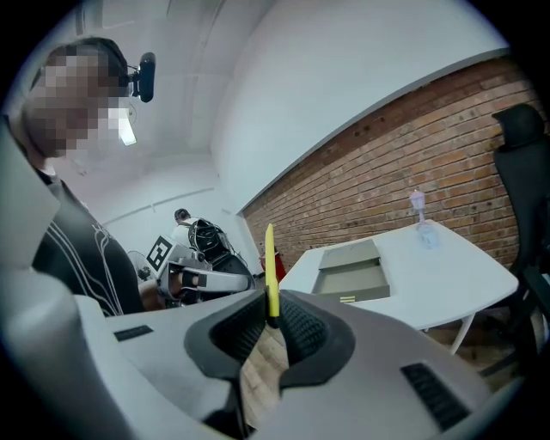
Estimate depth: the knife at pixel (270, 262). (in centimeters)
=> About 12.4 centimeters.
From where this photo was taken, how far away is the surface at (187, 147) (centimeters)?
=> Roughly 212.6 centimeters from the viewpoint.
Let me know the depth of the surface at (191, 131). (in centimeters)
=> Approximately 180.7 centimeters.
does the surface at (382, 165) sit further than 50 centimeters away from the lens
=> yes
